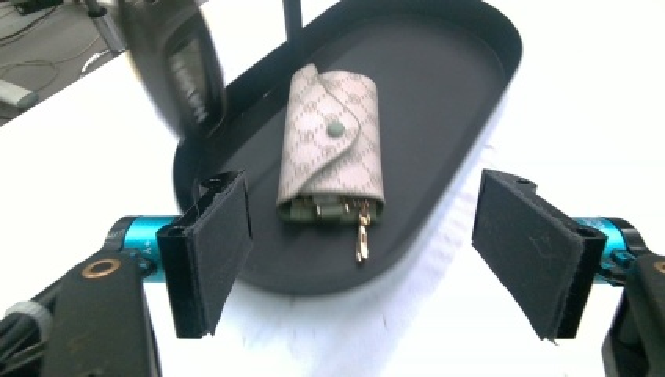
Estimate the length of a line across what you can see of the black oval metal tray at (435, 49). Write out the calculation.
True size ≈ 14.9 cm
Edge pixels: (259, 62), (440, 196)
Size in the image = sqrt((440 - 259)^2 + (196 - 62)^2) = 225 px
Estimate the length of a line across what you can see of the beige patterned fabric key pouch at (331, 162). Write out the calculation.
True size ≈ 5.5 cm
Edge pixels: (283, 157), (380, 168)
Size in the image = sqrt((380 - 283)^2 + (168 - 157)^2) = 98 px
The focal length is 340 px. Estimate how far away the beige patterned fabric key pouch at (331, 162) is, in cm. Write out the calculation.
Depth = focal length * true size / size in the image = 340 * 5.5 / 98 = 19.1 cm
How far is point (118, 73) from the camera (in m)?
0.296
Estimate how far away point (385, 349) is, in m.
0.163
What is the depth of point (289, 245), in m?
0.191
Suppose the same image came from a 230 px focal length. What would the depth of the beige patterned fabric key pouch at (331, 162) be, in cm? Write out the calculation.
Depth = focal length * true size / size in the image = 230 * 5.5 / 98 = 12.9 cm
